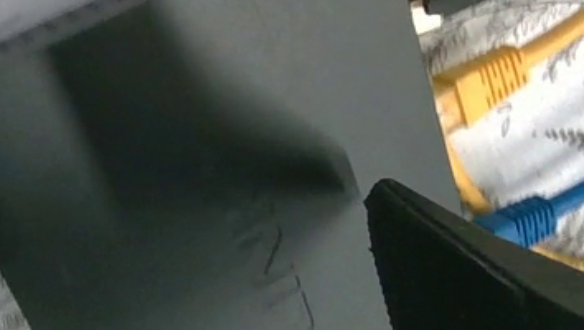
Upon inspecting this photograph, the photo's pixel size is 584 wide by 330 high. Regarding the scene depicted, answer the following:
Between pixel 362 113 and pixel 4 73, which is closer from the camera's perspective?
pixel 4 73

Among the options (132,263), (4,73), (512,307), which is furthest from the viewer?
(132,263)

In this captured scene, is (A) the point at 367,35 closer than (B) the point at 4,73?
No

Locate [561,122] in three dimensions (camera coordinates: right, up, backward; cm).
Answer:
(7.7, 1.3, -22.2)

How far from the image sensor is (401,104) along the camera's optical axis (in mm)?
161

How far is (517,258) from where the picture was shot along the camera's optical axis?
10.7 centimetres

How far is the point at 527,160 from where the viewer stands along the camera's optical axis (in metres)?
0.220

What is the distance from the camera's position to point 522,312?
9.3cm

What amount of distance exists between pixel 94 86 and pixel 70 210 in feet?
0.080

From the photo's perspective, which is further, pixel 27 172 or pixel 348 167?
pixel 348 167

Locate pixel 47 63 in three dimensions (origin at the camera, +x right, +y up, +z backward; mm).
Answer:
(-44, 18, -121)

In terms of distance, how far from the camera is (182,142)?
138 millimetres

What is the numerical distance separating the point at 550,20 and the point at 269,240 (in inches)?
4.28

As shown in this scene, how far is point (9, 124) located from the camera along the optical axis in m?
0.121

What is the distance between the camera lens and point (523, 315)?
0.303 feet

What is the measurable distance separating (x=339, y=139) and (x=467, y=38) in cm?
6.2

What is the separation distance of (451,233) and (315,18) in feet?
0.171

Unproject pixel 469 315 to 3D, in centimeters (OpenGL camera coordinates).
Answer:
(2.4, -2.1, -10.8)

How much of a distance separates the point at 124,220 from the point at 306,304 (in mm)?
49

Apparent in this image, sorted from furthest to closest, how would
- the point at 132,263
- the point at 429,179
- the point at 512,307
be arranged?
the point at 429,179 > the point at 132,263 > the point at 512,307

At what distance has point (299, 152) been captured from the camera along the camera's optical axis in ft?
0.498

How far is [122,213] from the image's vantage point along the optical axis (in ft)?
0.451

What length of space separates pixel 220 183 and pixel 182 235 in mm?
13
